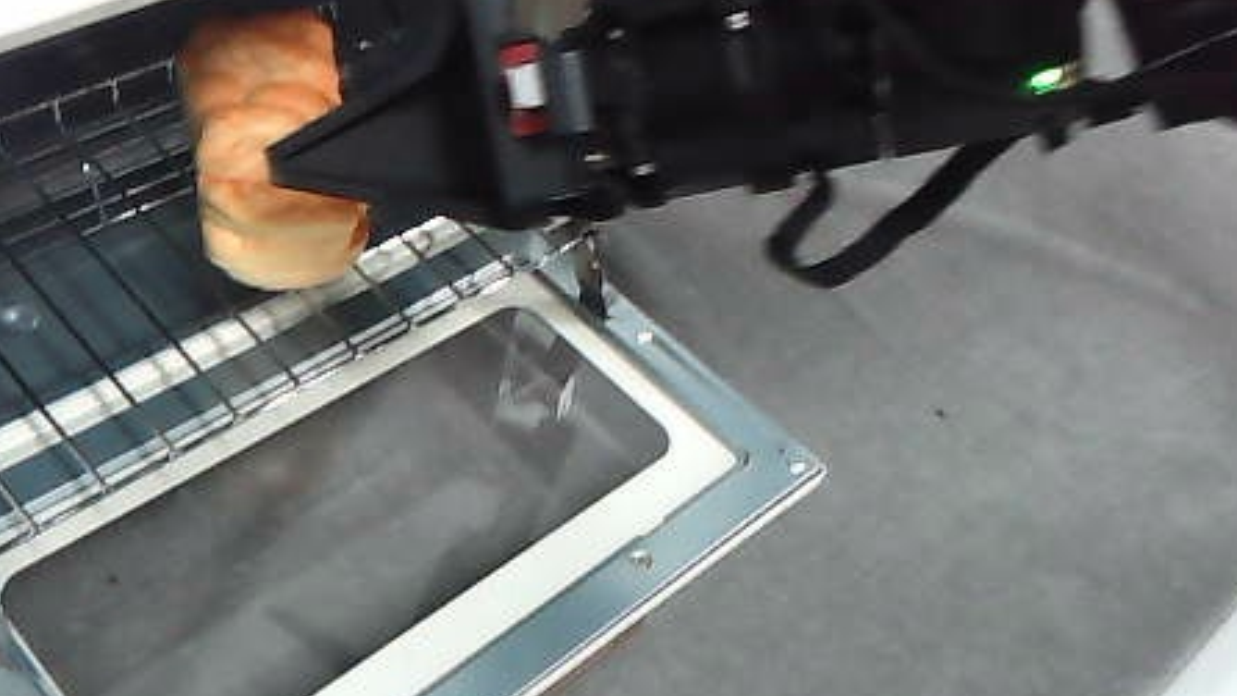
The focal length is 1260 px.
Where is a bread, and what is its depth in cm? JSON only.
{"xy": [256, 76], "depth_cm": 40.5}
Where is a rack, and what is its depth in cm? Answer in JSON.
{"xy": [23, 331], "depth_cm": 43.7}
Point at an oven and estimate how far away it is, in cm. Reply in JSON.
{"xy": [170, 531], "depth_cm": 44.5}
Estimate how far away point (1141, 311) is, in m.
0.587
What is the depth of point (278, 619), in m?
0.429
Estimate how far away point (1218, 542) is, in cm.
50.7
